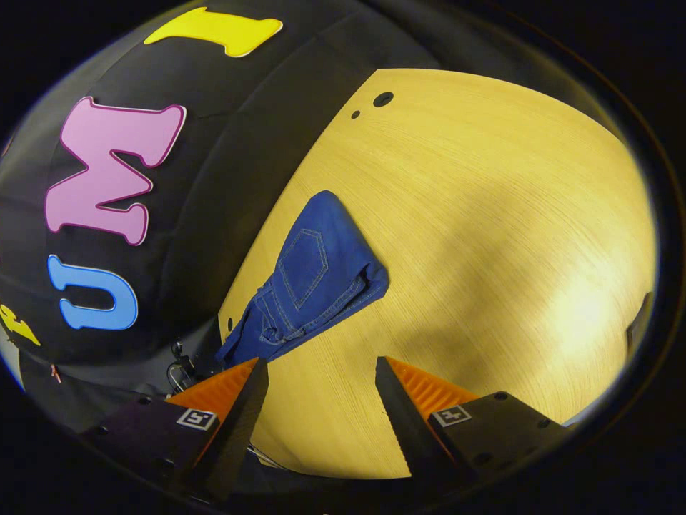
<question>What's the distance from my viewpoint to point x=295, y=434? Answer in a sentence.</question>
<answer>I'd estimate 33.6 centimetres.</answer>
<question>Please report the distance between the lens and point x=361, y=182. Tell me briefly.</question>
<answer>About 38.7 centimetres.</answer>
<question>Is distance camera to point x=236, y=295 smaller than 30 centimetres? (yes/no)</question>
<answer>no</answer>
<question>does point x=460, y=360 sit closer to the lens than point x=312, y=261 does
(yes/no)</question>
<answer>yes</answer>
